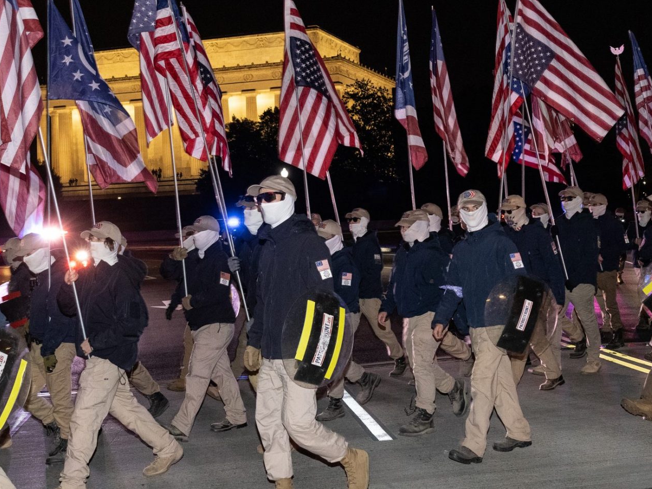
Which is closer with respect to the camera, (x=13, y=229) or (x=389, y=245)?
(x=13, y=229)

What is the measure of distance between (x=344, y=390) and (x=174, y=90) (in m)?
3.63

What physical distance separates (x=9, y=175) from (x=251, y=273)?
2453mm

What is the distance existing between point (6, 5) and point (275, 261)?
3.53 meters

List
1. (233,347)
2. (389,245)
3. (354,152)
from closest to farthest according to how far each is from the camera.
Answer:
(233,347) → (389,245) → (354,152)

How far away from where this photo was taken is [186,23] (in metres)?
10.2

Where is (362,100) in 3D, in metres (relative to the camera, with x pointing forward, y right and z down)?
(50.23, 2.18, -8.62)

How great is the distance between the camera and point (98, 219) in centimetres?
6987

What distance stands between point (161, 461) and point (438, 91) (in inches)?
275

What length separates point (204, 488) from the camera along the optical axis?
18.5ft

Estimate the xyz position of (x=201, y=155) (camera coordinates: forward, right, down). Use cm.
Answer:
(899, -132, -95)

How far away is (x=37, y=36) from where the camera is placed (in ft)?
23.5

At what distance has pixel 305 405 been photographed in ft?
16.4

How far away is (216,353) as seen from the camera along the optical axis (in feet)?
23.5

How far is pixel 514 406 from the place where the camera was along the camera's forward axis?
6.21 m

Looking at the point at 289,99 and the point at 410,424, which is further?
the point at 289,99

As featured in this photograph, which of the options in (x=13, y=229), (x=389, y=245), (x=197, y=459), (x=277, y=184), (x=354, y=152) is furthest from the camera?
(x=354, y=152)

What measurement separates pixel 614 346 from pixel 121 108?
665 cm

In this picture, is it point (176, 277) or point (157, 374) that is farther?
point (157, 374)

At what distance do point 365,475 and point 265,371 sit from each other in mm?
887

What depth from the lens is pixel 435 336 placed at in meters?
6.21

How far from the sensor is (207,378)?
7070 millimetres

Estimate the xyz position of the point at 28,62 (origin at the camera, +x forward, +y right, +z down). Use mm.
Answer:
(6992, -2469, -1508)
